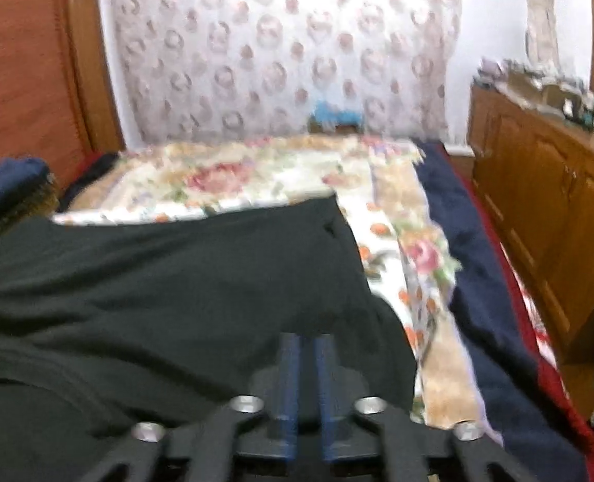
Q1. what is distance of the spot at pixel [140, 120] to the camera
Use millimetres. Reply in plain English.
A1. The distance from the camera to the spot at pixel [140, 120] is 2071 mm.

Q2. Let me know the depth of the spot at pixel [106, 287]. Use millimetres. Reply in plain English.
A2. From the lens, the spot at pixel [106, 287] is about 268 mm away.

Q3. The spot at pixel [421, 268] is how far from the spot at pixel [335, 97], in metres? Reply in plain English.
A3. A straight line from the spot at pixel [335, 97] to the spot at pixel [421, 268] would be 1.583 m long.

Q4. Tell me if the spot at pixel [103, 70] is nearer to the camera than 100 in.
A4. Yes

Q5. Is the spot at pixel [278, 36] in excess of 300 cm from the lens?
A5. No

